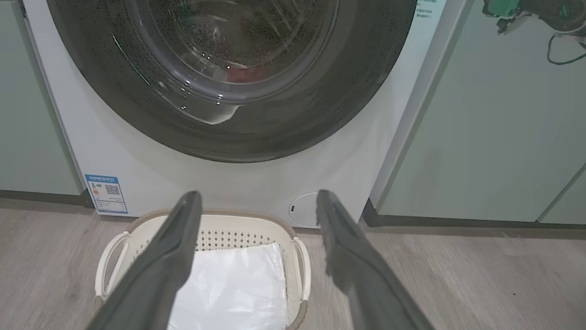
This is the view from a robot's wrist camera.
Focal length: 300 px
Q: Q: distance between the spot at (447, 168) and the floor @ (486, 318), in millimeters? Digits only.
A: 316
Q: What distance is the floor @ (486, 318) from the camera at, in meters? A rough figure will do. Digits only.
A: 0.62
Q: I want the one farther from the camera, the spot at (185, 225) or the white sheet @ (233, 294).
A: white sheet @ (233, 294)
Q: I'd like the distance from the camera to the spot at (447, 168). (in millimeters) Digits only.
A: 631
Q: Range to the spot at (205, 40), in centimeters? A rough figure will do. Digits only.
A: 46
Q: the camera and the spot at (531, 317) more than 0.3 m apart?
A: yes
